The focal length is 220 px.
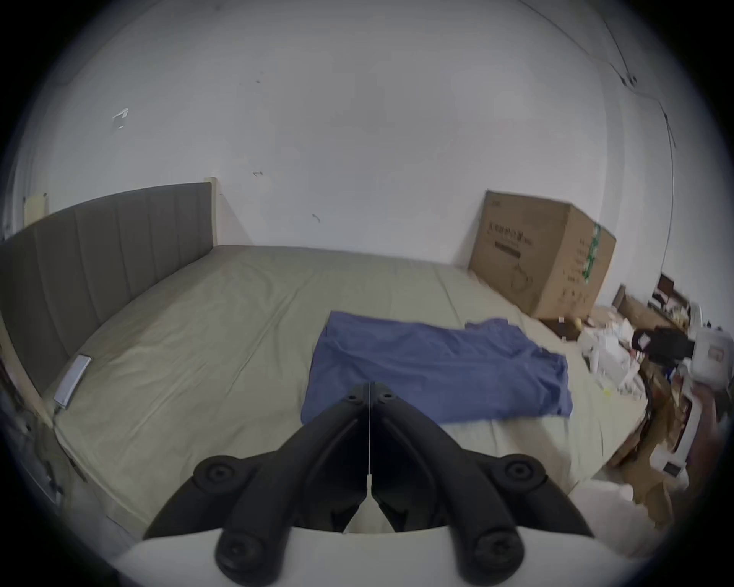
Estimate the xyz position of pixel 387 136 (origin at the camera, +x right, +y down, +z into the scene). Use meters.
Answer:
(0.101, -0.792, 0.902)

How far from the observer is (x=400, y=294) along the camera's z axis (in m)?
0.74

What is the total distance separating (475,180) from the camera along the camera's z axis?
1.03 m

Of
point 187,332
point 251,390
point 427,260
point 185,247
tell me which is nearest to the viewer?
point 251,390

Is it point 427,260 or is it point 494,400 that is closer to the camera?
point 494,400

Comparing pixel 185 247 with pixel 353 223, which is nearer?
pixel 185 247

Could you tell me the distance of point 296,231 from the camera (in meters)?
1.08

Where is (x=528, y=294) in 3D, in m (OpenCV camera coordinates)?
(0.683, -0.001, 0.757)

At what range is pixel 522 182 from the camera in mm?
1031

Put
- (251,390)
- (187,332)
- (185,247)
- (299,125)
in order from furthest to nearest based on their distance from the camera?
(299,125) → (185,247) → (187,332) → (251,390)

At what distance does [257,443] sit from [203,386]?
152mm

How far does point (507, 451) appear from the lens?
0.25m

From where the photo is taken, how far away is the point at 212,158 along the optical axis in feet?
2.72

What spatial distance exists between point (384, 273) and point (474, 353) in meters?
0.53

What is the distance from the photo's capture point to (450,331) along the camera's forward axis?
0.53 metres

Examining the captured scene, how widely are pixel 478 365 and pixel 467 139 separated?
1162mm

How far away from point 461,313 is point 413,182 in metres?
0.74

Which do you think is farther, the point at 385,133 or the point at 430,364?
the point at 385,133

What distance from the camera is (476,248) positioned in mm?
1190

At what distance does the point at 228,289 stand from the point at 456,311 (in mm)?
745

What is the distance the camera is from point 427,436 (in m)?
0.06

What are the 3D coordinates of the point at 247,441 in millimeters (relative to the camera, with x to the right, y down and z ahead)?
(-170, 208, 231)

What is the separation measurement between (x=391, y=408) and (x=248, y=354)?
0.40 m
